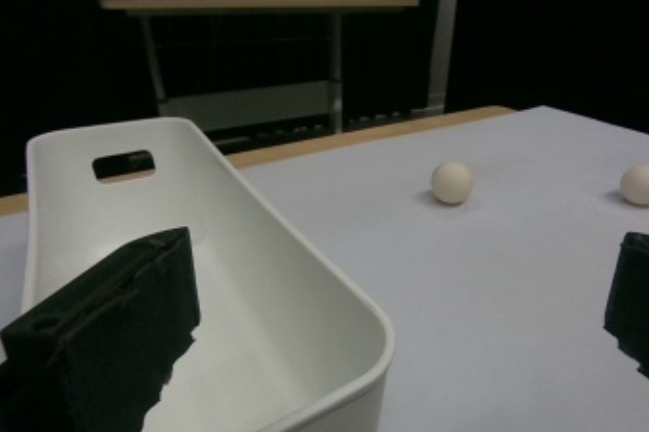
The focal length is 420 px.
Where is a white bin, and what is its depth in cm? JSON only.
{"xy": [273, 390], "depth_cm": 21.9}
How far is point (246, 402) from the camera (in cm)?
21.3
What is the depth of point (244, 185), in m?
0.213
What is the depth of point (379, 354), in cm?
13.2
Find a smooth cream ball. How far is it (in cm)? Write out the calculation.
Position in the image: (452, 177)
Edges: (453, 162), (453, 204)
Size in the image = 204 - 162 = 42 px
Physical size ≈ 4.0 cm
Depth = focal length * physical size / size in the image = 420 * 4.0 / 42 = 40.0 cm
